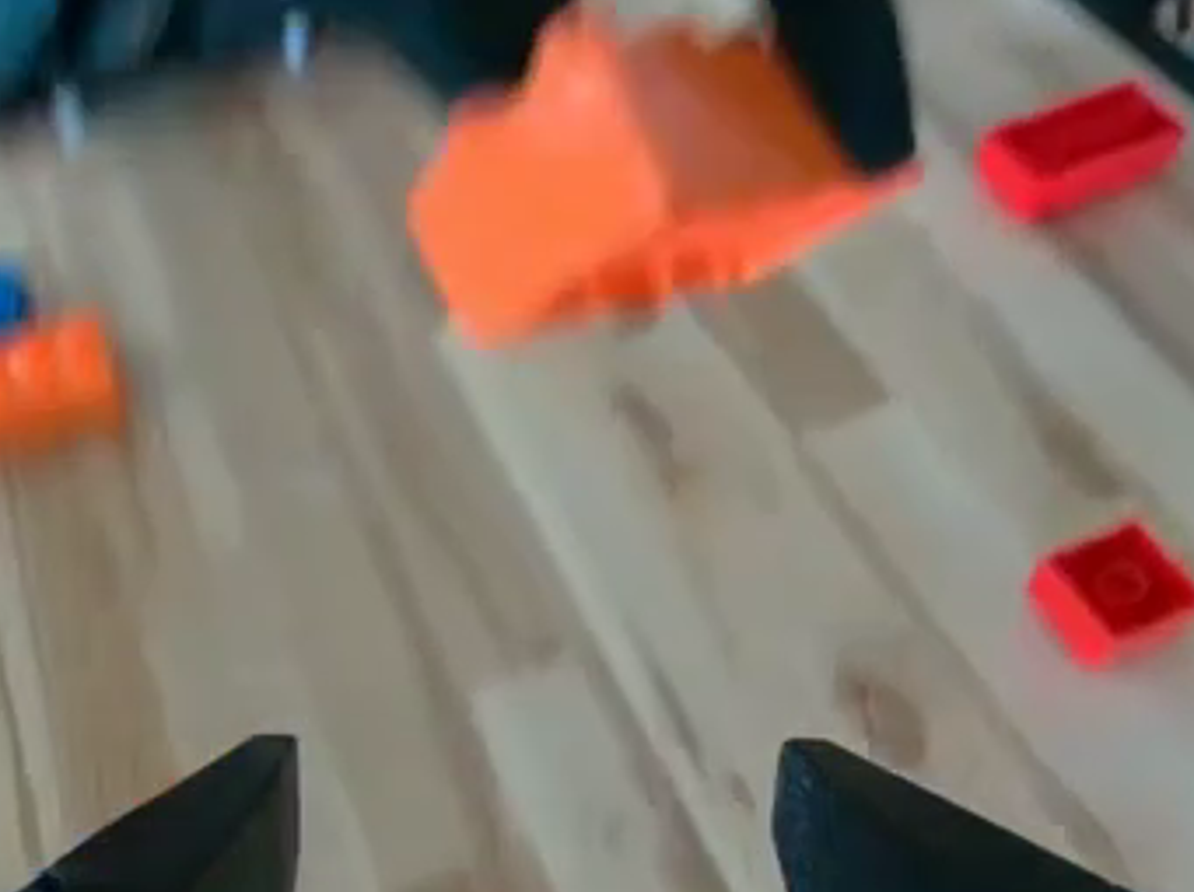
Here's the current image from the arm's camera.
Input: Sweeping the gripper from the image's left edge toward its right edge, which object does it meet first, the small red block near <1115, 589> or the orange rectangular plastic brick near <22, 397>?
Output: the orange rectangular plastic brick
Input: If a robot sorting these two by position mixed up its rule and ordered them left-to-right instead of right-to-left, which comes first, the orange rectangular plastic brick near <22, 397> or the small red block near <1115, 589>?
Output: the orange rectangular plastic brick
